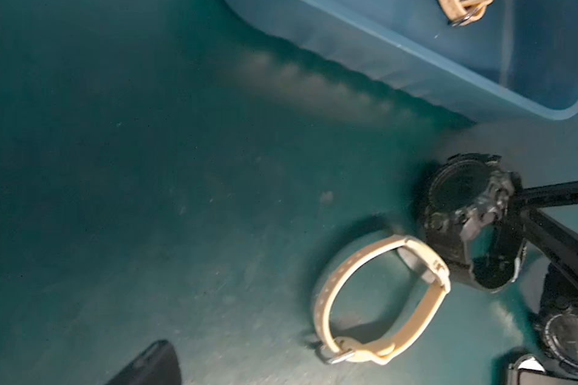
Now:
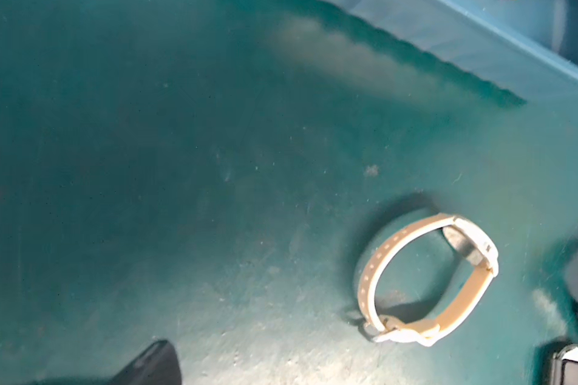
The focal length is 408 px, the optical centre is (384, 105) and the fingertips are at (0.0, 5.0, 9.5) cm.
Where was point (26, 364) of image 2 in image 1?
out of view
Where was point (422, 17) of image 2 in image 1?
[367, 52]
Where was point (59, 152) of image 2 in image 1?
[9, 194]
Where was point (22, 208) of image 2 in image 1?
out of view
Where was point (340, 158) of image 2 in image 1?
[295, 186]
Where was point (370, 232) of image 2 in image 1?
[326, 256]
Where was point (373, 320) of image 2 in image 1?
[328, 342]
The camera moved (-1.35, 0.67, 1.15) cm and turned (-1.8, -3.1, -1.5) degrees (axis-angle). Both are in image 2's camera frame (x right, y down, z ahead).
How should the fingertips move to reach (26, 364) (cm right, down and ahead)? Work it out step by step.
In image 1: out of view, so can't triangulate
Depth ≈ 13.6 cm
Right of the camera ≈ -12.0 cm
Down from the camera ≈ 8.1 cm
From the fingertips = (right, down, depth) - fingertips = (-12.0, 8.1, 13.6) - (0.0, 5.0, 9.5) = (-12.0, 3.1, 4.1) cm
Between the fingers? no
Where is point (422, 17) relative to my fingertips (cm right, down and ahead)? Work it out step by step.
In image 1: (367, 52)
Lens distortion: small
Without the rotation = (367, 52) rotated by (1.8, 3.1, 1.5) degrees = (391, 39)
Disparity in x = 391 - 422 = -31 px
Pixels from centre = 391 - 384 = 7 px
Depth = (focal length · move right - pixels from centre · move ahead) / disparity = (408 · (-1.35) - 7 · 1.15) / (-31) = (-550.8 - 8.05) / (-31) = -558.85 / (-31) = 18.0 cm
Right of the camera ≈ 1.7 cm
Down from the camera ≈ -3.6 cm
From the fingertips = (right, down, depth) - fingertips = (1.7, -3.6, 18.0) - (0.0, 5.0, 9.5) = (1.7, -8.6, 8.5) cm
Between the fingers? no
